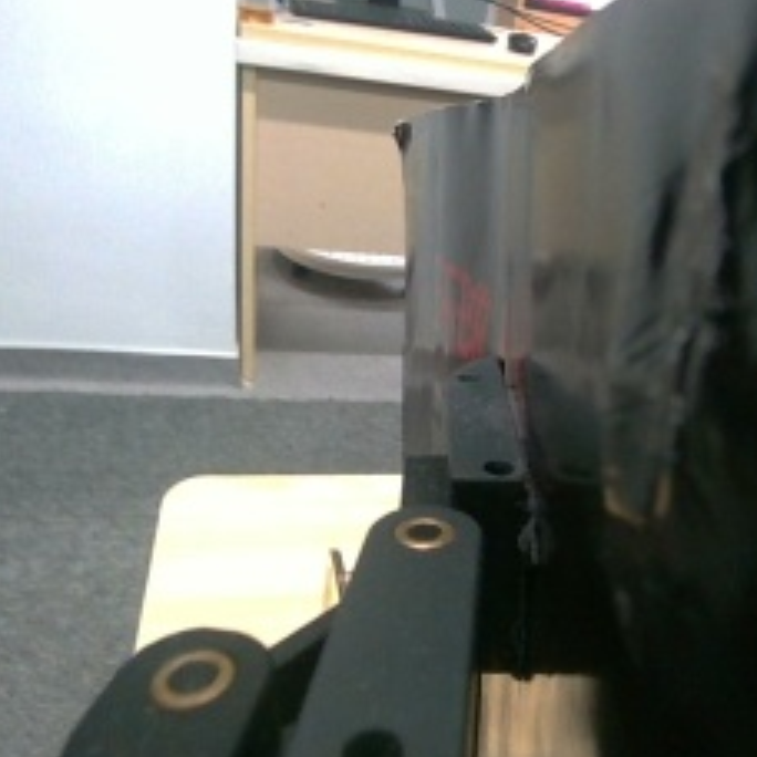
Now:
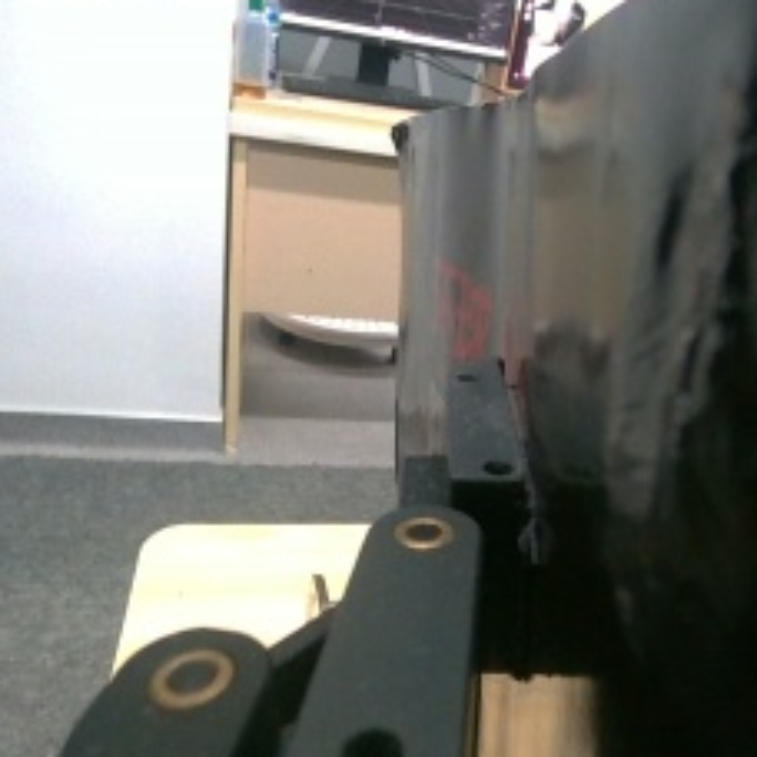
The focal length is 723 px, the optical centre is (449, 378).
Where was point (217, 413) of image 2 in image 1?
[233, 349]
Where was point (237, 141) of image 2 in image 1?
[245, 69]
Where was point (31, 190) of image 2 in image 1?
[37, 124]
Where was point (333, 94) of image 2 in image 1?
[344, 18]
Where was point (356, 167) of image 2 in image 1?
[370, 97]
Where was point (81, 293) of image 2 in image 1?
[93, 229]
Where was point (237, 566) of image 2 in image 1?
[255, 517]
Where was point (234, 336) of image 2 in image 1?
[247, 273]
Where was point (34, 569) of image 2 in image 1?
[61, 502]
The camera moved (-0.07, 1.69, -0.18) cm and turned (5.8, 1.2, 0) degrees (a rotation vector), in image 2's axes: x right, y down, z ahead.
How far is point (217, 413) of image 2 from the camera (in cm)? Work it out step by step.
In image 1: (233, 349)
Lens distortion: small
Corrected for the turn = (233, 349) rotated by (-5.8, -1.2, 0) degrees = (216, 422)
Shift in y = 422 − 413 = 9 px, too small to triangulate
Depth by eye ≈ 156.8 cm
